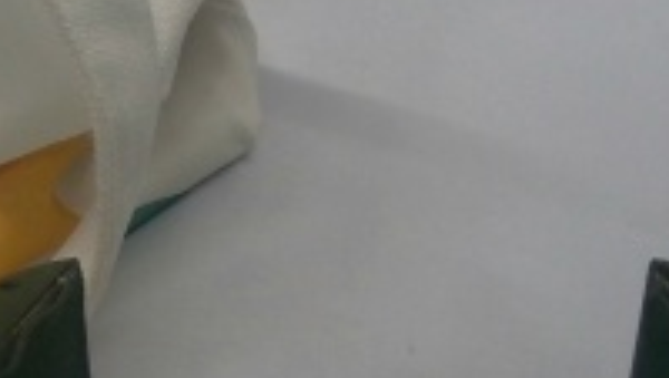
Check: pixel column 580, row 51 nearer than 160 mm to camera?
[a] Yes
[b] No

b

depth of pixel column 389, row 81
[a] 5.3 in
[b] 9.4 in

b

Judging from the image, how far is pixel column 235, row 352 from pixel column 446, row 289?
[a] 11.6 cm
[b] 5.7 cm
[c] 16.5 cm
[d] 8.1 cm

b

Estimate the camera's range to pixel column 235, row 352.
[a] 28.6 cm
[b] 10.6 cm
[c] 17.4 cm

c

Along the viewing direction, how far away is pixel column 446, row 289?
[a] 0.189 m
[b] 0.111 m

a

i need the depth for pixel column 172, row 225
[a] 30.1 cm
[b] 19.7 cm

b

